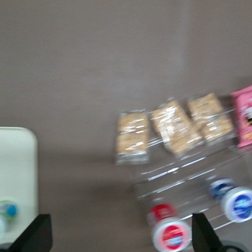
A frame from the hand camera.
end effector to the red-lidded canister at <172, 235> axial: 22 cm
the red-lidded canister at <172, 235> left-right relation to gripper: Right
